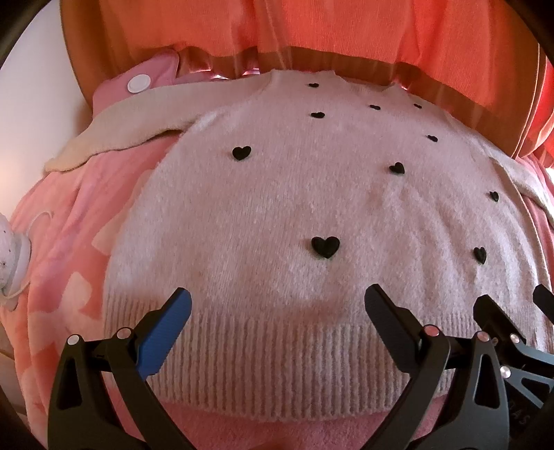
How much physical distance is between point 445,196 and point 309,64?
1.251ft

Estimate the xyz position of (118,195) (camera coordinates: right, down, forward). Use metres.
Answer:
(-0.185, -0.037, 0.201)

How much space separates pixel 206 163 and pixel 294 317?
0.554 feet

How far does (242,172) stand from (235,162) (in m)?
0.019

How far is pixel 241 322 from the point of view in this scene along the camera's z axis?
119mm

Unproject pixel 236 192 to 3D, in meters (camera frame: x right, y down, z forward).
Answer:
(-0.034, -0.030, 0.182)

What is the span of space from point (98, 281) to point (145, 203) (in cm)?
8.8

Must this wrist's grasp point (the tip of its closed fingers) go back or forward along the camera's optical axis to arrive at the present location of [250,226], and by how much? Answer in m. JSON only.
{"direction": "forward", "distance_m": 0.031}

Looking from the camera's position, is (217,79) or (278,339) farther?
(217,79)

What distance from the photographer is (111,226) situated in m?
0.175

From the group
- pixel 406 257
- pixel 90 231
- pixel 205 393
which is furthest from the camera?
pixel 90 231

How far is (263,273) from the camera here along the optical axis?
0.453 feet

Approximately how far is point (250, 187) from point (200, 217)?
5.1 cm

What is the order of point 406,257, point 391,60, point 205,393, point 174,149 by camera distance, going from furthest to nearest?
point 391,60 → point 174,149 → point 406,257 → point 205,393

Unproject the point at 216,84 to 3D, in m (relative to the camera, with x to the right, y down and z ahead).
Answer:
(-0.117, -0.281, 0.344)

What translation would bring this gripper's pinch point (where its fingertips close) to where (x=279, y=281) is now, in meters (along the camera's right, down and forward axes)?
(0.003, 0.001, 0.004)

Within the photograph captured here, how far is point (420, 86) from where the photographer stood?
0.328 metres

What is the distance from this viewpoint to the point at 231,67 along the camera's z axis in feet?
1.180

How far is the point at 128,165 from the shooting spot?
234 mm

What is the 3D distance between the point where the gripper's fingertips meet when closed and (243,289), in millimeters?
20

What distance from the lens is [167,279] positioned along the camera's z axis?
0.440ft

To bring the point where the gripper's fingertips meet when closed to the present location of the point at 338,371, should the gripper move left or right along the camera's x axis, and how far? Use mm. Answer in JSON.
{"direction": "right", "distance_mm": 37}

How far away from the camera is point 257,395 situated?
3.63 inches

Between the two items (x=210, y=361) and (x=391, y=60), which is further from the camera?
(x=391, y=60)

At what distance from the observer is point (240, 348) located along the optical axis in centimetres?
10.9

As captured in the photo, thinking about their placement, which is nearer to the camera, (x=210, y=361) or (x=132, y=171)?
(x=210, y=361)

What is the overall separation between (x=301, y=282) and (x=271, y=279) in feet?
0.064
